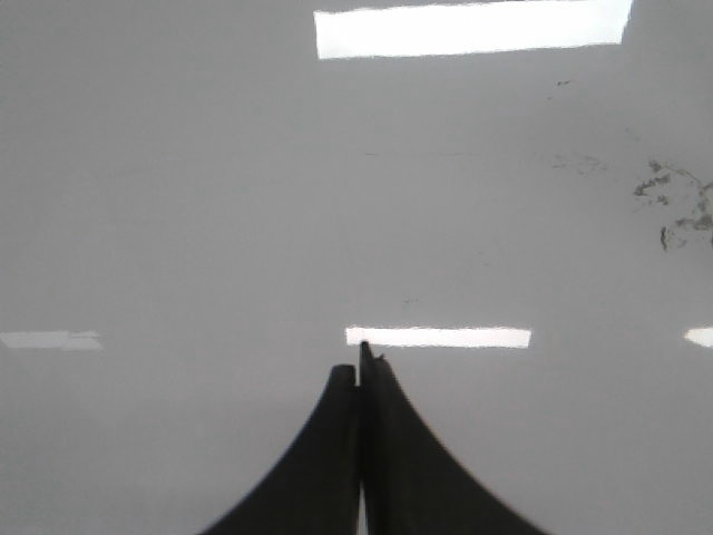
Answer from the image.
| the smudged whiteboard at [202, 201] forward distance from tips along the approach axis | 24.7 cm |
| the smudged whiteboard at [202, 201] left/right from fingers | left: 10.0 cm |
